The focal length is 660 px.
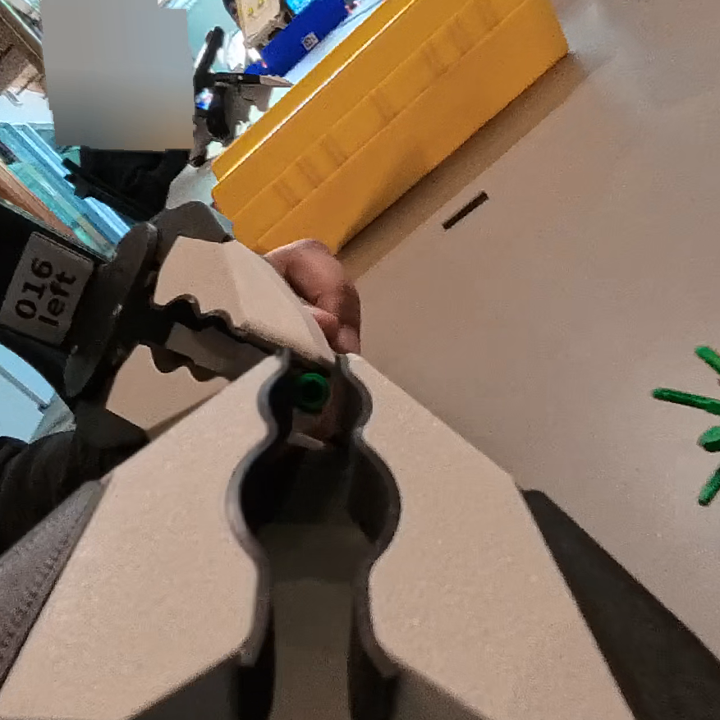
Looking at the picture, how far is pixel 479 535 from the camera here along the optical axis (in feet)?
0.280

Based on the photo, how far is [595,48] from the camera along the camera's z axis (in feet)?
1.609

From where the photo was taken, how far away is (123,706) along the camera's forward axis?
61mm

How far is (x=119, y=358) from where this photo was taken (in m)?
0.228

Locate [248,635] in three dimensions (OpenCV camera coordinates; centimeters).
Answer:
(-1.3, 3.1, 7.0)

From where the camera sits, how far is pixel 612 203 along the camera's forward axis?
1.035 ft

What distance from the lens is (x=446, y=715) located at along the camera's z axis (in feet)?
0.211

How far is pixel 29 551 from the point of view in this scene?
0.079 m

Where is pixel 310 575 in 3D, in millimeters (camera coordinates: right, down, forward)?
(-20, 85, 249)

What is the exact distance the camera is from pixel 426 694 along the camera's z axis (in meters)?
0.065

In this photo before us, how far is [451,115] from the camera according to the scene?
1.695ft
